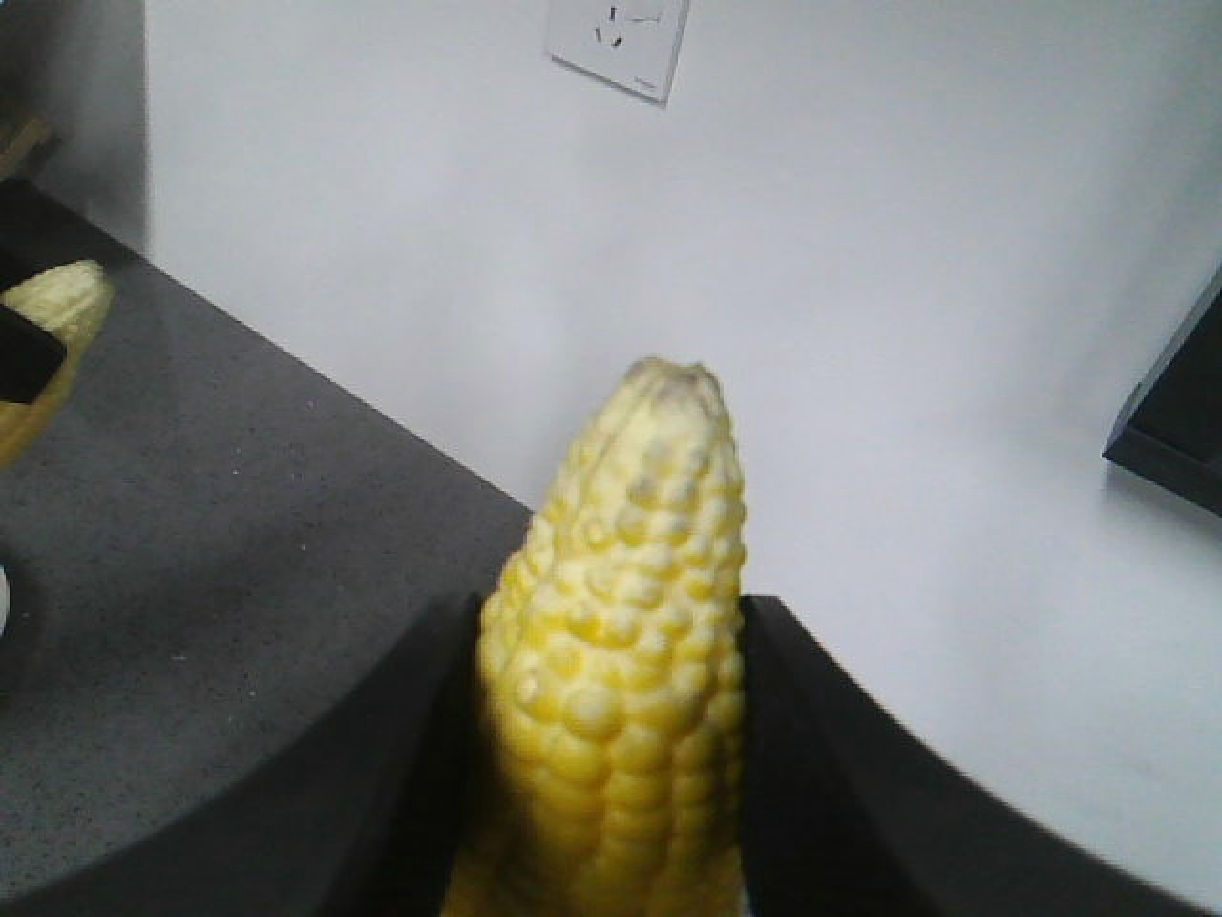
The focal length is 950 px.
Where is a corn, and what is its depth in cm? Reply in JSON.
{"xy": [608, 768], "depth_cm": 9.9}
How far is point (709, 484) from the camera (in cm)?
10.5
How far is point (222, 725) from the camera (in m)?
0.58
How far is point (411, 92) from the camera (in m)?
0.70
